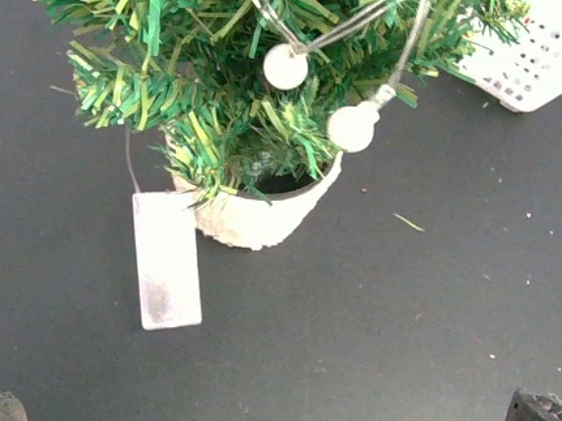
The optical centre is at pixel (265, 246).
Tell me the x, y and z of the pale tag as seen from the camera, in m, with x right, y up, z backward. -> [-0.057, 0.017, -0.290]
